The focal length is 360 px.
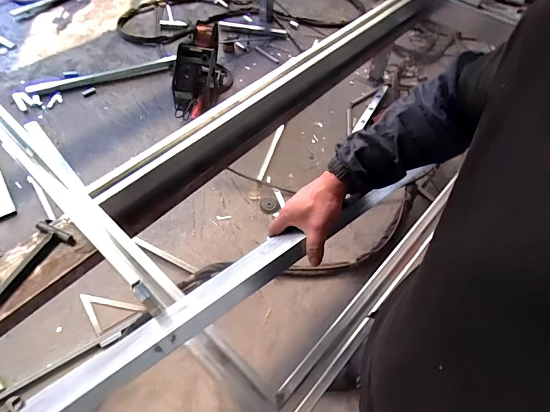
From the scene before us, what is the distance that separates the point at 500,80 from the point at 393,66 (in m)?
2.183

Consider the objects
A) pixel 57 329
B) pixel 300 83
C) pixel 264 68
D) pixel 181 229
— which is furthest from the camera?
pixel 264 68

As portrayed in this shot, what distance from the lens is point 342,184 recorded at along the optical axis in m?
0.543

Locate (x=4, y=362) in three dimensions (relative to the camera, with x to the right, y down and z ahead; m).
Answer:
(-1.002, 0.579, 1.319)

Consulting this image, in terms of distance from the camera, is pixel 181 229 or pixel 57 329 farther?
pixel 181 229

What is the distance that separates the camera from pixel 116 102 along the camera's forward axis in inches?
82.96

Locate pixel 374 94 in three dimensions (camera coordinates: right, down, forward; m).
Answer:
(0.600, -0.677, 2.186)

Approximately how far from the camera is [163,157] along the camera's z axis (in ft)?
2.984

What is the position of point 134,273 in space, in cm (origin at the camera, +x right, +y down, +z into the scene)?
(-28.3, 13.5, 72.3)

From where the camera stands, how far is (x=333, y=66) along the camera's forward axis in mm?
1230

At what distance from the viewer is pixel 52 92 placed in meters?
2.090

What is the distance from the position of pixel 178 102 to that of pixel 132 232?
4.018 ft

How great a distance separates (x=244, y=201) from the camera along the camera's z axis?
1.772 meters

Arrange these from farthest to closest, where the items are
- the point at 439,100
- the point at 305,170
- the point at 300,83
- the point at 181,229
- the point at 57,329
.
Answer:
the point at 305,170
the point at 181,229
the point at 57,329
the point at 300,83
the point at 439,100

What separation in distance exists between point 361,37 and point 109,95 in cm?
154.4

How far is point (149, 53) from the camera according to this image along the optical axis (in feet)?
8.231

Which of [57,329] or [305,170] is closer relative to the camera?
[57,329]

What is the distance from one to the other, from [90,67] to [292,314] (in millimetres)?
2122

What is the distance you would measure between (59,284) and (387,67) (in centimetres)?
214.0

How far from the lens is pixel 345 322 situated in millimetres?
673

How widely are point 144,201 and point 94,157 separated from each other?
111.1 centimetres

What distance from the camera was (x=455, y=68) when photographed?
475mm

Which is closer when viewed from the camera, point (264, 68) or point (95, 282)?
point (95, 282)
